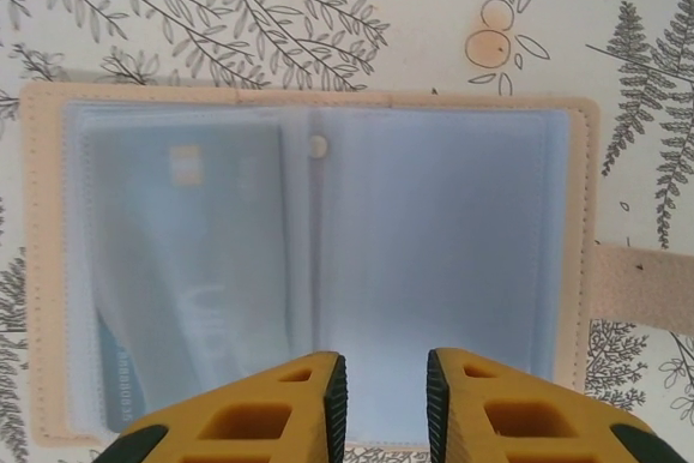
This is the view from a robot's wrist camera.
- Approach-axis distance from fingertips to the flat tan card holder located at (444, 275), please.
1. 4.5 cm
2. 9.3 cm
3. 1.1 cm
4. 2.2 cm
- 1. 4.5 cm
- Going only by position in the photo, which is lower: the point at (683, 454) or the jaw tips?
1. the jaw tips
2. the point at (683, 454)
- 2. the point at (683, 454)
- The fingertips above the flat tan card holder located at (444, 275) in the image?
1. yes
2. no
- 2. no
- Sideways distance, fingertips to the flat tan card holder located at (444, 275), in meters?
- right 0.017 m
